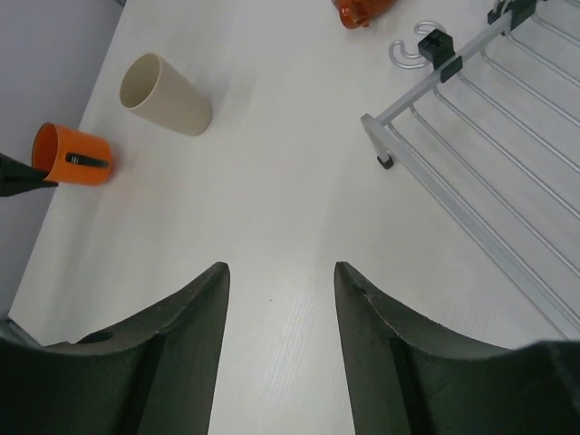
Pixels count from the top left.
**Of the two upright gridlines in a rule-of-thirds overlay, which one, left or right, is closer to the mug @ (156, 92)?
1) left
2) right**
1

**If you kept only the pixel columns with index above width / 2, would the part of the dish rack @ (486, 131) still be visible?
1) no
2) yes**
2

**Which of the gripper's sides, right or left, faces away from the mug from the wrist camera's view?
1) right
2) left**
1

